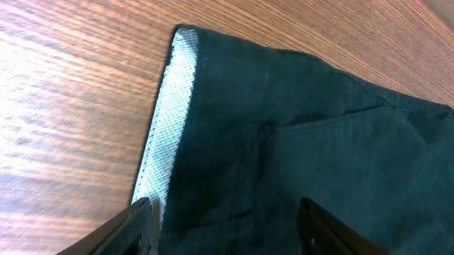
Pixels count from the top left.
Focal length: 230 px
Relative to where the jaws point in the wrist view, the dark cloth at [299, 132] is 0.4 centimeters up.
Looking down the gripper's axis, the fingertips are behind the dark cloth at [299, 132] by 6.2 centimeters.
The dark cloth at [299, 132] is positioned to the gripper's right.
